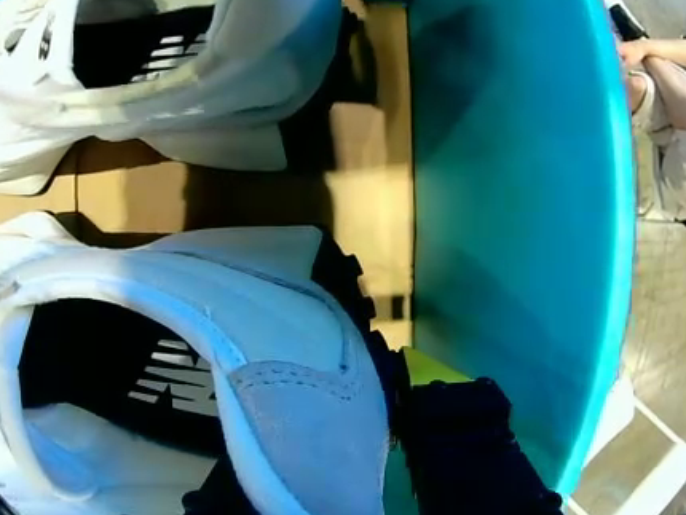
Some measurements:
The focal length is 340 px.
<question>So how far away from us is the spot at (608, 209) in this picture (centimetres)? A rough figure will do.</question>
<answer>It's about 6 centimetres away.</answer>
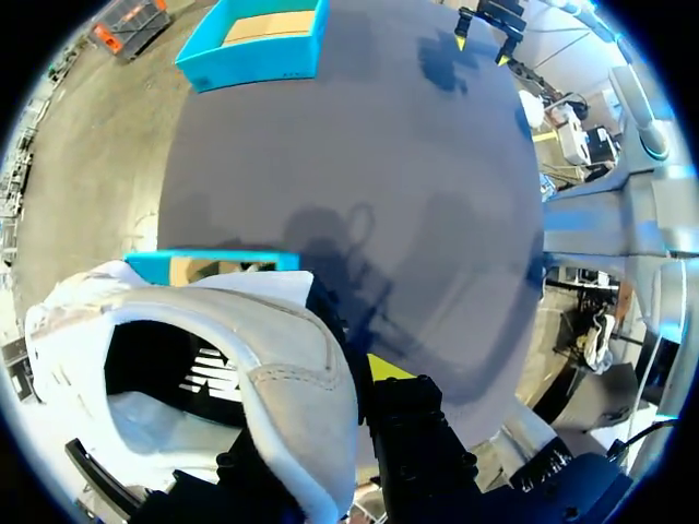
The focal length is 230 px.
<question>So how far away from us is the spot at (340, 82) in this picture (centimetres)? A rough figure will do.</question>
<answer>It's about 40 centimetres away.</answer>
